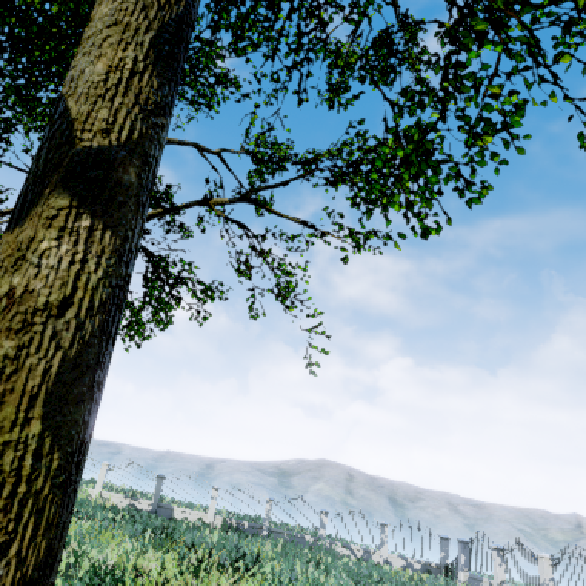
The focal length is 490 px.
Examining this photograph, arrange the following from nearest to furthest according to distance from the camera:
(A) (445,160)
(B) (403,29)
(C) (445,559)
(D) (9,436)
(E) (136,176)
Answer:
(D) (9,436) → (E) (136,176) → (A) (445,160) → (B) (403,29) → (C) (445,559)

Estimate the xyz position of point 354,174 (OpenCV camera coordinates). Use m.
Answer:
(2.98, -6.16, 25.17)

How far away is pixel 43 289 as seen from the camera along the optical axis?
2.66 m

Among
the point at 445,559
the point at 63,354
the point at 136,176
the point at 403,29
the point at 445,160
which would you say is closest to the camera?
the point at 63,354

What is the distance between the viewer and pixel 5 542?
2382 mm

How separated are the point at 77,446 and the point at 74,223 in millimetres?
1298

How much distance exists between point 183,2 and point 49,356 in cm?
282

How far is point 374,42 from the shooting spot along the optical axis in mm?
21805

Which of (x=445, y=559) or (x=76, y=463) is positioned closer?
(x=76, y=463)

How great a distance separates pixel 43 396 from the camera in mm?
2578

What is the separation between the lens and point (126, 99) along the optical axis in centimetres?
315

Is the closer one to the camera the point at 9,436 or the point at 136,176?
the point at 9,436

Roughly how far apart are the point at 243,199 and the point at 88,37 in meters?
20.9

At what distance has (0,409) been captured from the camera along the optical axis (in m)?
2.46

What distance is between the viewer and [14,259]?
107 inches

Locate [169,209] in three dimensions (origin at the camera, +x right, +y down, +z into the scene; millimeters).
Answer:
(-6131, -4155, 23312)

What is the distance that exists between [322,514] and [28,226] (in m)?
28.0

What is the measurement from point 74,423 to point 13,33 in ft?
51.5

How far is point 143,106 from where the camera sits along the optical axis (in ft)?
10.5

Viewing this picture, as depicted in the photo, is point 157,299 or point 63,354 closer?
point 63,354

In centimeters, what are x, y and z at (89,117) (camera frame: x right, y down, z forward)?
(-133, -115, 298)

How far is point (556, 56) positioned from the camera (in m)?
9.42

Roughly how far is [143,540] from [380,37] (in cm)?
2149
